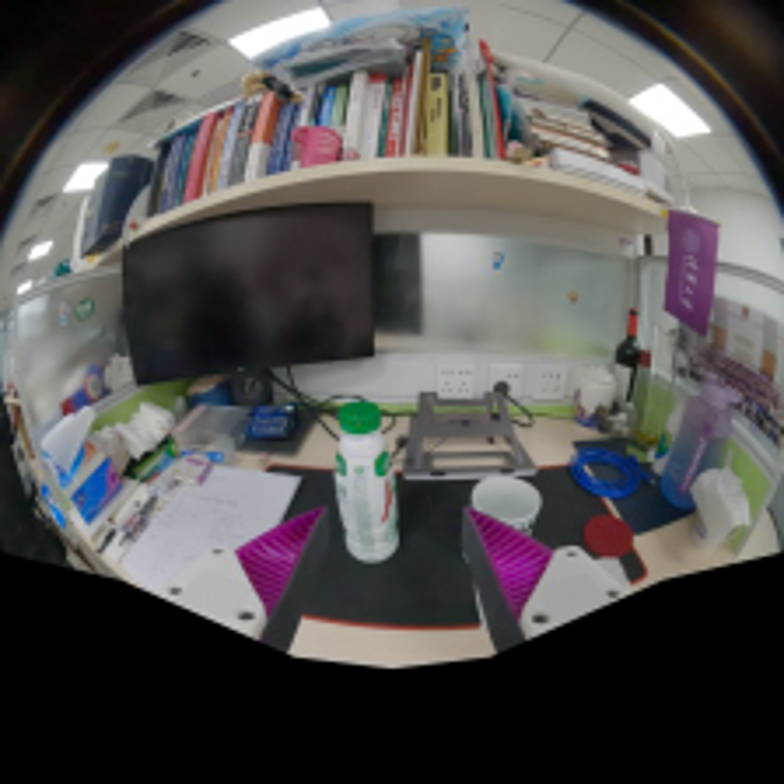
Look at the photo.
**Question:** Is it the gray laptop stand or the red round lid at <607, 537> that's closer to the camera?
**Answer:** the red round lid

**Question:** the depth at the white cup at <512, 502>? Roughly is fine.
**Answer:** 33 centimetres

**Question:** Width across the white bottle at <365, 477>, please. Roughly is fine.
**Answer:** 5 centimetres

